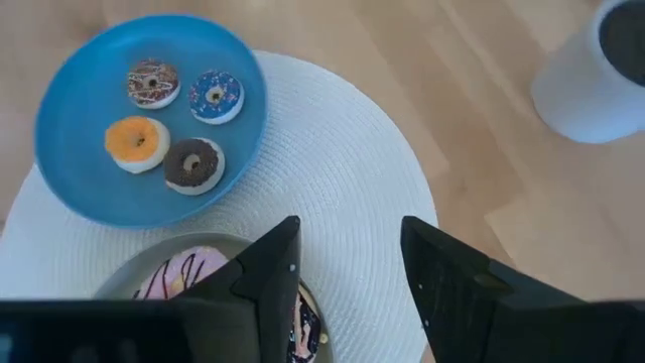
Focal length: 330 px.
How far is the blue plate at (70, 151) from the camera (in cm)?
29.5
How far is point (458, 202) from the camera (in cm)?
28.2
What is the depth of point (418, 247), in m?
0.089
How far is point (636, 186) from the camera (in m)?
0.281
